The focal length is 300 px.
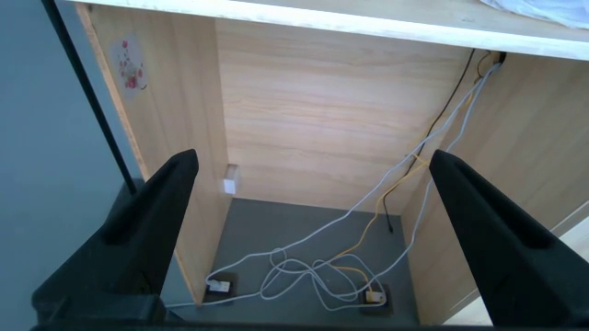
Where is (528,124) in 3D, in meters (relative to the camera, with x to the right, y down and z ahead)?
(0.502, -0.106, 0.660)

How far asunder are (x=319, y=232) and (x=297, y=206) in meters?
0.142

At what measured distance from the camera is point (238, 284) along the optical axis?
41.75 inches

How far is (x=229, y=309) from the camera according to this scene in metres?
1.012

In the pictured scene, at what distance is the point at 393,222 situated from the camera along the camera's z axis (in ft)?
4.119

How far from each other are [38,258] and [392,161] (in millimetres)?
1363

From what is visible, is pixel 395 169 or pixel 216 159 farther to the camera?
pixel 395 169

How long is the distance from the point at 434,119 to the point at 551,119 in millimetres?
359

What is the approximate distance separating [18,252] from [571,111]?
1.699 metres

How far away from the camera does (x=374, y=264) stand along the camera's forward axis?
3.750 feet

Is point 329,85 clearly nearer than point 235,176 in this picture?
Yes

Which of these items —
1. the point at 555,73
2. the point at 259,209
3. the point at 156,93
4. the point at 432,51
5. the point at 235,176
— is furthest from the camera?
the point at 259,209

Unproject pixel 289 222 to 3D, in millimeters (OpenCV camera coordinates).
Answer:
(-20, 193, 1224)

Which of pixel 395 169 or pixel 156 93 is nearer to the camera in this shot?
pixel 156 93

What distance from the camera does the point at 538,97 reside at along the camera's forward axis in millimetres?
642

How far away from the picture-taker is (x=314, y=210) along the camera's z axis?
4.161 feet

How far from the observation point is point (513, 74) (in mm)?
715

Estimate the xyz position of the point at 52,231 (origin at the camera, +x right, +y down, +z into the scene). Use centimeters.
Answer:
(-96.7, 23.0, 123.3)

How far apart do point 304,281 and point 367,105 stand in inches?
24.97

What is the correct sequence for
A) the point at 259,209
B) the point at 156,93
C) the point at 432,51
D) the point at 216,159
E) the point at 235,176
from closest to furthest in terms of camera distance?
the point at 156,93 < the point at 432,51 < the point at 216,159 < the point at 235,176 < the point at 259,209

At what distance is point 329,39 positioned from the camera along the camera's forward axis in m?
0.804

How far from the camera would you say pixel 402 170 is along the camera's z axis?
1.108 meters

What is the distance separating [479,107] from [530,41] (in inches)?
23.10
